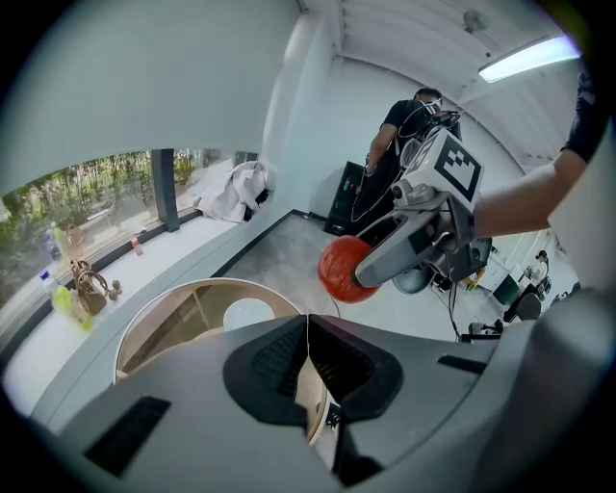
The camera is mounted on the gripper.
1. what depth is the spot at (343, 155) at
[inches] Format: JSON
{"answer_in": 88.8}
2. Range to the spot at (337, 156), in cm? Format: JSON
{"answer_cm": 227.3}
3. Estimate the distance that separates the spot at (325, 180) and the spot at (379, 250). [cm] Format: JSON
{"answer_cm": 268.3}
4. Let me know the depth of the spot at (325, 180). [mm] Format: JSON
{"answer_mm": 2514}
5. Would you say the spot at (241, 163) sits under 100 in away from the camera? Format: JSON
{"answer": true}
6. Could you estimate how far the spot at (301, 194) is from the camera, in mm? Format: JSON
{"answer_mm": 2684}
